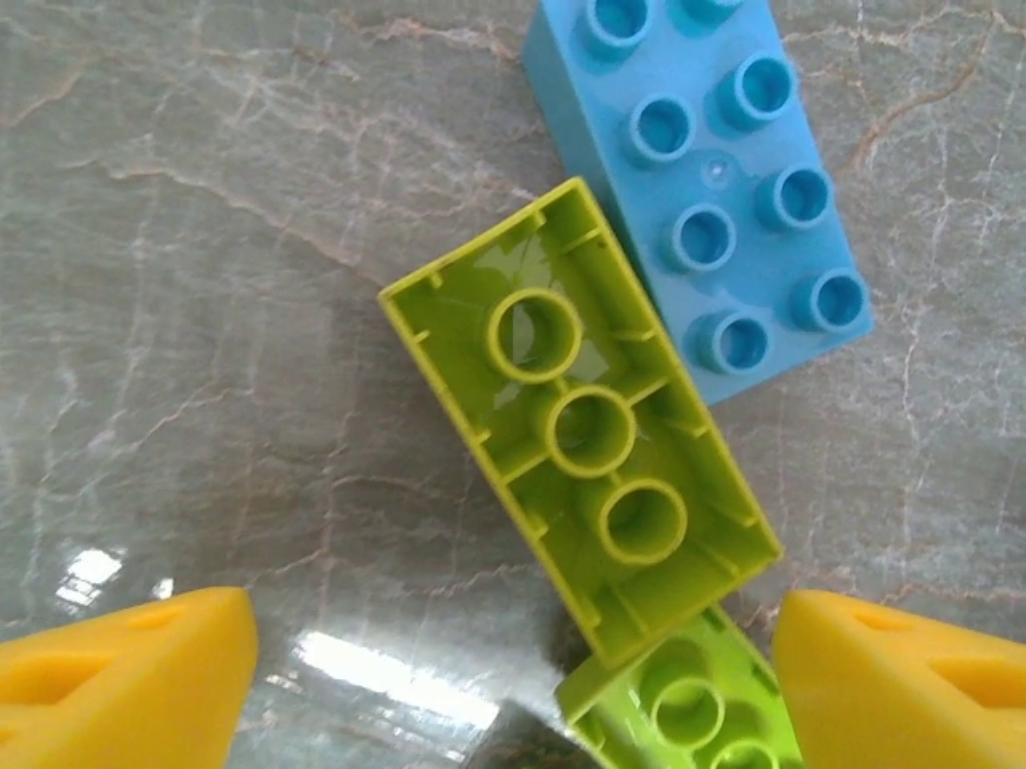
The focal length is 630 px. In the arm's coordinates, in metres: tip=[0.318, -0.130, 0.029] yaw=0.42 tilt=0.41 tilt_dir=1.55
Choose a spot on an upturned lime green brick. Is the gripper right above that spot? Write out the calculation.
Upturned lime green brick: at (585, 433)
Spot straight below the gripper: (494, 573)
Error right in the image ≈ 0.014 m
Error up in the image ≈ 0.026 m
Image right, in the arm's axes = (cos(yaw), sin(yaw)) = (cos(0.42), sin(0.42)) = (0.913, 0.408)
Image up, in the arm's axes = (-sin(yaw), cos(yaw)) = (-0.408, 0.913)
Move = error right × image right + error up × image up = 0.014 × (0.913, 0.408) + 0.026 × (-0.408, 0.913) = (0.002, 0.029) m
Goal = tip + move = (0.318, -0.130) + (0.002, 0.029) = (0.320, -0.101) m
Length of the move = √(0.002² + 0.029²) = 0.029 m
Lined up (within 0.02 m)? 0.029 ≥ 0.02, so no
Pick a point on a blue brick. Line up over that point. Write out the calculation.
Blue brick: at (706, 177)
Spot straight below the gripper: (494, 573)
Error right in the image ≈ 0.029 m
Error up in the image ≈ 0.064 m
Image right, in the arm's axes = (cos(yaw), sin(yaw)) = (cos(0.42), sin(0.42)) = (0.913, 0.408)
Image up, in the arm's axes = (-sin(yaw), cos(yaw)) = (-0.408, 0.913)
Move = error right × image right + error up × image up = 0.029 × (0.913, 0.408) + 0.064 × (-0.408, 0.913) = (0.000, 0.070) m
Goal = tip + move = (0.318, -0.130) + (0.000, 0.070) = (0.318, -0.060) m
Length of the move = √(0.000² + 0.070²) = 0.070 m
Lined up before the move (within 0.02 m)? 0.070 ≥ 0.02, so no
